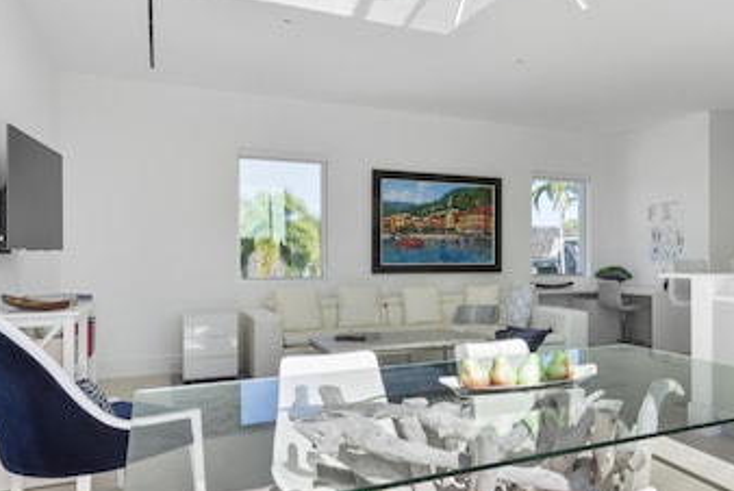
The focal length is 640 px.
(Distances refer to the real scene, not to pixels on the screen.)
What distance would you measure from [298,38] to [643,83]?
10.4 feet

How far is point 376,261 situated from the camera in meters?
7.17

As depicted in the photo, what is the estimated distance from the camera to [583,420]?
1.64 metres

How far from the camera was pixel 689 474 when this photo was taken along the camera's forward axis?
2945mm

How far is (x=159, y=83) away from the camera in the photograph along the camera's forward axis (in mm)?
6632

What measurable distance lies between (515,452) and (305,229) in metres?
5.82

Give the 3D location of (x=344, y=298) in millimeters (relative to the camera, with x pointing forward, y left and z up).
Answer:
(6650, 179, -542)

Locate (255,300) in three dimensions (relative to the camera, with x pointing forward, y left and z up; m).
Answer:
(6.85, 1.06, -0.57)

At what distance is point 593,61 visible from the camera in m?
5.20

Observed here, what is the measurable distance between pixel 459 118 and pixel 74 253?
4125 mm

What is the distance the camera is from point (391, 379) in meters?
2.33

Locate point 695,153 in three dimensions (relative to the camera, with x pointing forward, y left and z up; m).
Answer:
(6.76, -3.75, 1.06)

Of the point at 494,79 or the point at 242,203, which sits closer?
the point at 494,79

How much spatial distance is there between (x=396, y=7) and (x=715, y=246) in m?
4.50

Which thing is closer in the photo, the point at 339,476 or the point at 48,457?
the point at 339,476

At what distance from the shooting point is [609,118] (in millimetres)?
7172

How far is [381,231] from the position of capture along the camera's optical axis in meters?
7.19

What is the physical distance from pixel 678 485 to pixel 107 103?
229 inches

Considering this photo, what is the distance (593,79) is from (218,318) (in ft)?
13.2

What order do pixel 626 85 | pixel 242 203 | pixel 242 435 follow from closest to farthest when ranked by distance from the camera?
pixel 242 435 < pixel 626 85 < pixel 242 203

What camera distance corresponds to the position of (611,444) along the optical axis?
4.55 ft

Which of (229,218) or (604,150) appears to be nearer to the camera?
(229,218)

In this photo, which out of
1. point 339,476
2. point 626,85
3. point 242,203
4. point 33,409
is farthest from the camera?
point 242,203
